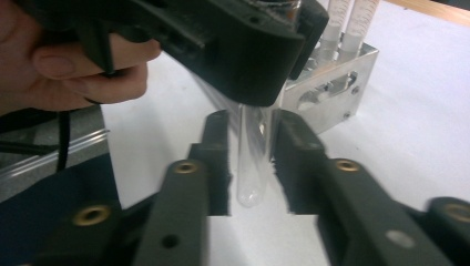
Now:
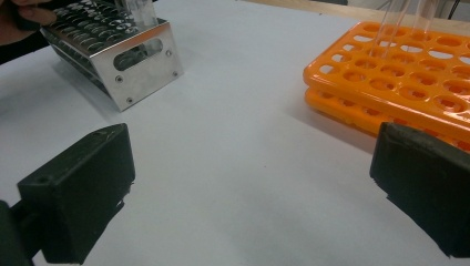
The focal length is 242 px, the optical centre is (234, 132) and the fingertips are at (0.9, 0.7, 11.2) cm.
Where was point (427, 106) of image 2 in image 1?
out of view
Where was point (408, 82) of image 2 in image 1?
out of view
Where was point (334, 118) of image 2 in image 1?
out of view
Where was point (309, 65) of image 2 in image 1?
out of view
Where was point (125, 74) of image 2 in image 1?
[303, 114]
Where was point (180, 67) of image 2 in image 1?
[356, 107]
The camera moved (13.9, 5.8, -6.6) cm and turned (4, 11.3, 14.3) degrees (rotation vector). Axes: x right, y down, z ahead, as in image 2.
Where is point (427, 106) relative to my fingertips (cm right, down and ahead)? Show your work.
In image 1: out of view, so can't triangulate
Estimated depth ≈ 16.8 cm
Right of the camera = (x − centre x) × depth / focal length = (427 − 234) × 16.8 / 242 = 13.4 cm
Down from the camera = (y − centre y) × depth / focal length = (106 − 132) × 16.8 / 242 = -1.8 cm
From the fingertips = (right, down, depth) − fingertips = (13.4, -1.8, 16.8) − (0.9, 0.7, 11.2) = (12.5, -2.5, 5.6) cm
Would the fingertips close on that exact spot? no
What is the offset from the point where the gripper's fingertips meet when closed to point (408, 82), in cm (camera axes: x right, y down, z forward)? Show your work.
In image 1: out of view, so can't triangulate
Estimated depth ≈ 18.8 cm
Right of the camera ≈ 13.7 cm
Down from the camera ≈ -3.9 cm
From the fingertips = (right, down, depth) − fingertips = (13.7, -3.9, 18.8) − (0.9, 0.7, 11.2) = (12.8, -4.6, 7.6) cm
Would the fingertips close on that exact spot? no
